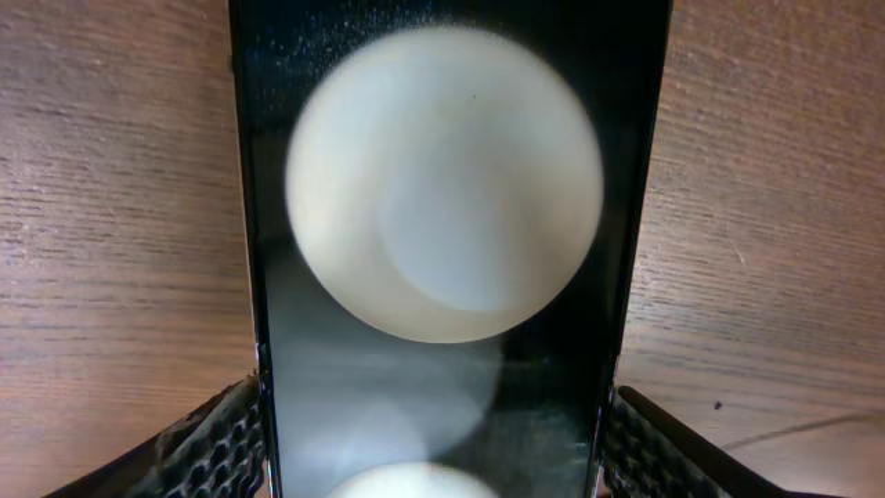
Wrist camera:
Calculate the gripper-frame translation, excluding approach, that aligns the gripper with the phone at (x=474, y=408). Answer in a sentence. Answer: In its own frame, the gripper should go toward the phone by 0.7 cm to the right and 0.7 cm up.
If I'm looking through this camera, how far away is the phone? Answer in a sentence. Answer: The phone has a depth from the camera of 8.7 cm.
